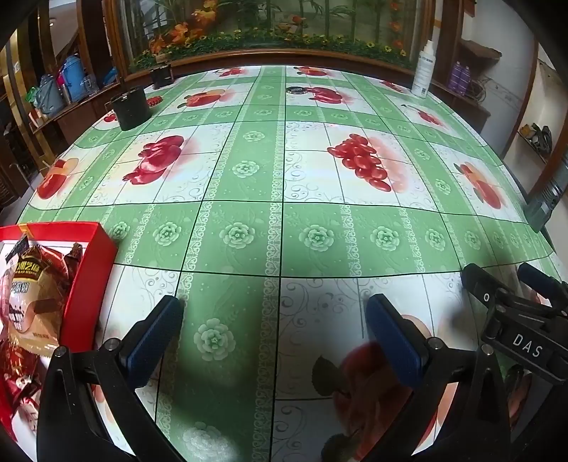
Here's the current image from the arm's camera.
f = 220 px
Is the camera closer to the black cup seen at (130, 108) than to the red box seen at (89, 274)? True or false? false
Tell me if the table seen at (284, 231) is beyond 6 cm from the camera. True or false? true
Say whether the point at (329, 166) sits closer to the lens than the point at (307, 417) does. True or false? false
Depth estimate for the point at (398, 289), please. Use centimetres. 11.5 cm
How far off is the point at (255, 147) from whoever took this picture? Use centimetres. 20.0 cm
Which has the larger depth value, the point at (279, 236) or the point at (99, 127)? the point at (99, 127)
Quick one: depth of the point at (286, 236)? Use centimetres. 13.9 cm
